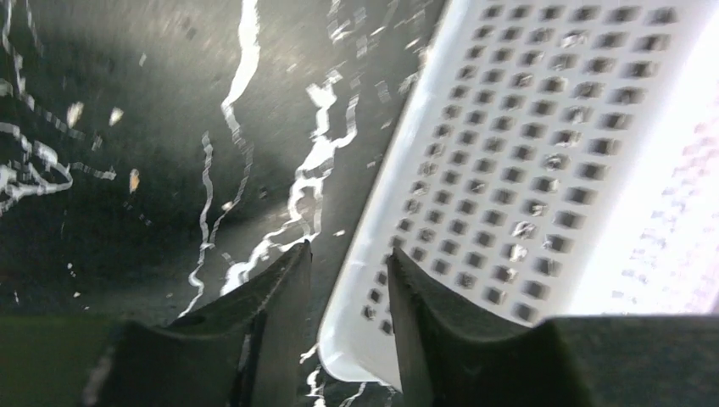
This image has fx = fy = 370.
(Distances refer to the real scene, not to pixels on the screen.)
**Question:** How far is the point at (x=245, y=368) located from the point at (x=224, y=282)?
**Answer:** Approx. 113 millimetres

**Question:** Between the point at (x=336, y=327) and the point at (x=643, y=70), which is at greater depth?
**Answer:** The point at (x=336, y=327)

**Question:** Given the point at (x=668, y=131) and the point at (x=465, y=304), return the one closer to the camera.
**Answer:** The point at (x=465, y=304)

